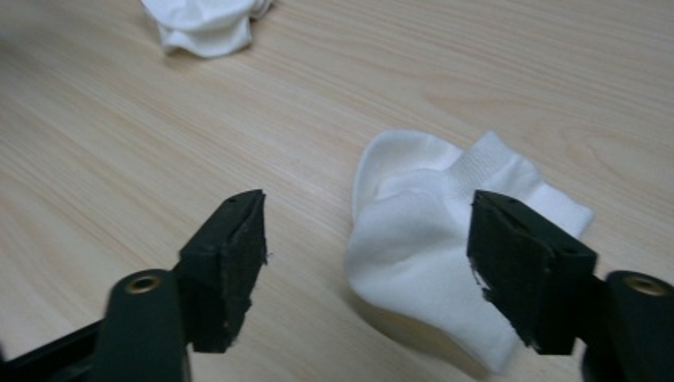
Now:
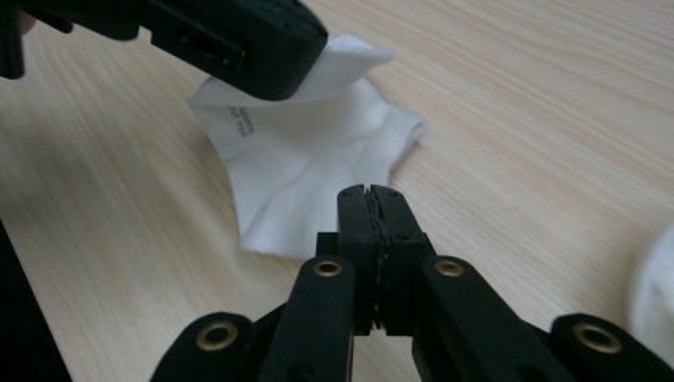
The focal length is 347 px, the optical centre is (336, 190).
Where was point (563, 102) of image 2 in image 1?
[343, 79]
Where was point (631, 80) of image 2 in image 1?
[392, 56]
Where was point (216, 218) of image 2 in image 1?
[58, 215]
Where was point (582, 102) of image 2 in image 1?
[356, 77]
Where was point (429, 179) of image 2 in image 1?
[237, 152]
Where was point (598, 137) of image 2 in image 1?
[365, 100]
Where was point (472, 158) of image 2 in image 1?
[271, 131]
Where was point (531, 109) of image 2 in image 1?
[319, 87]
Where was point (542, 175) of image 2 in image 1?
[323, 134]
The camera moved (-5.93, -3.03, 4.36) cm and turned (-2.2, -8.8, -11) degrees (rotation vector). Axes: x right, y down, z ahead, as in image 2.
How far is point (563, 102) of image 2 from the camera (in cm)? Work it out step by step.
Same point in image 1: (343, 79)
Lens distortion: small
With the camera's turn undone = (343, 79) rotated by (2.2, 8.8, 11) degrees = (420, 71)
Disparity in x = 420 - 563 = -143 px
Pixels from centre = 420 - 336 = 84 px
Depth = (focal length * move right - pixels from centre * move ahead) / disparity = (347 * (-5.93) - 84 * 4.36) / (-143) = (-2057.71 - 366.24) / (-143) = -2423.95 / (-143) = 17.0 cm
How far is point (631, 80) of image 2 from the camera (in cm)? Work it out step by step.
Same point in image 1: (392, 56)
Lens distortion: small
With the camera's turn undone = (392, 56) rotated by (2.2, 8.8, 11) degrees = (477, 54)
Disparity in x = 477 - 631 = -154 px
Pixels from centre = 477 - 336 = 141 px
Depth = (focal length * move right - pixels from centre * move ahead) / disparity = (347 * (-5.93) - 141 * 4.36) / (-154) = (-2057.71 - 614.76) / (-154) = -2672.47 / (-154) = 17.4 cm
